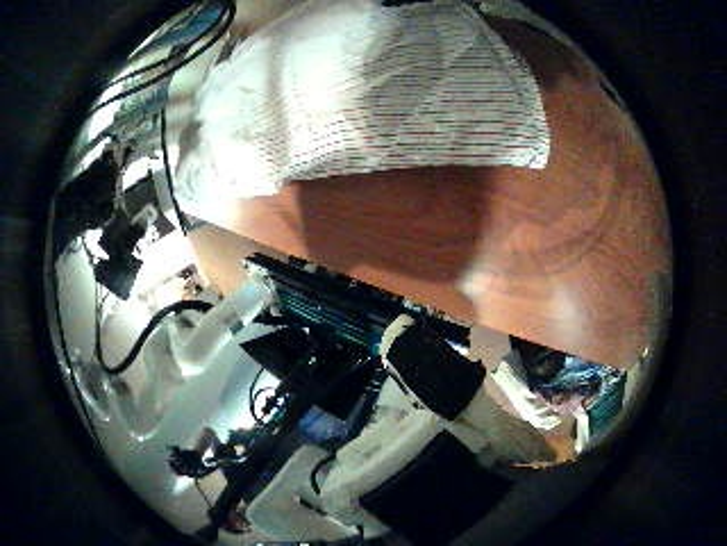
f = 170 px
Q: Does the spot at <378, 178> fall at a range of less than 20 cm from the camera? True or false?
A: True
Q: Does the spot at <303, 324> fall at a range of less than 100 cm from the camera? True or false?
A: True
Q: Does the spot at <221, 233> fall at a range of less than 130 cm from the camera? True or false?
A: False
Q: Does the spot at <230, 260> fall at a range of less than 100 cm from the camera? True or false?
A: False
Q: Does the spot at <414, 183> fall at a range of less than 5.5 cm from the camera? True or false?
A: False
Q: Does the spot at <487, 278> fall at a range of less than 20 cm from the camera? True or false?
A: True
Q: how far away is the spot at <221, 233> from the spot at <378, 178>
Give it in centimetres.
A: 298.3 cm
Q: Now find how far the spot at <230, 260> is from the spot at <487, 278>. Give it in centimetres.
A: 329.3 cm
